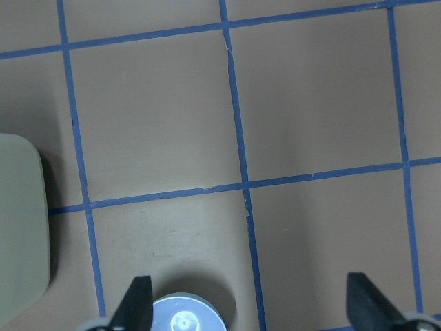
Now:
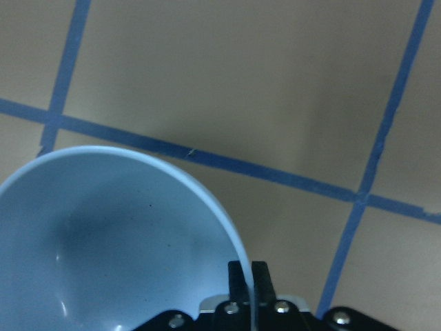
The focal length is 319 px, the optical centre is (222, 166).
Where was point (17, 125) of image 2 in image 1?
[231, 194]
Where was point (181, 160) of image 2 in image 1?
[309, 180]
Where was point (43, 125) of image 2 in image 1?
[242, 189]
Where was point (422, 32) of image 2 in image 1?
[400, 73]
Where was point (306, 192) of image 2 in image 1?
[376, 172]
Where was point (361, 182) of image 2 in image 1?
[402, 156]
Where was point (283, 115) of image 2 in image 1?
[349, 140]
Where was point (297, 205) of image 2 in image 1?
[374, 180]
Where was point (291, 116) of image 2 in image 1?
[353, 139]
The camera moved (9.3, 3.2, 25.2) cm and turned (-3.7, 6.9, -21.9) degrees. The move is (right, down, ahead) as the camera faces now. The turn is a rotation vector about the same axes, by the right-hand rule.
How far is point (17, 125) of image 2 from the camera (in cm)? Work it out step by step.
In image 1: (231, 194)
Lens distortion: small
With the camera's turn undone = (231, 194) rotated by (3.7, -6.9, 21.9) degrees = (186, 168)
Parallax in x = 186 - 17 = 169 px
Pixels from centre = 186 - 222 = -36 px
Depth = (focal length · move right - pixels from centre · move ahead) / parallax = (319 · 9.3 - (-36) · 25.2) / 169 = (2966.7 - (-907.2)) / 169 = 3873.9 / 169 = 22.9 cm
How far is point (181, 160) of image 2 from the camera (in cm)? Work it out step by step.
In image 1: (309, 180)
Lens distortion: small
With the camera's turn undone = (309, 180) rotated by (3.7, -6.9, 21.9) degrees = (262, 183)
Parallax in x = 262 - 181 = 81 px
Pixels from centre = 262 - 222 = 40 px
Depth = (focal length · move right - pixels from centre · move ahead) / parallax = (319 · 9.3 - 40 · 25.2) / 81 = (2966.7 - 1008) / 81 = 1958.7 / 81 = 24.2 cm
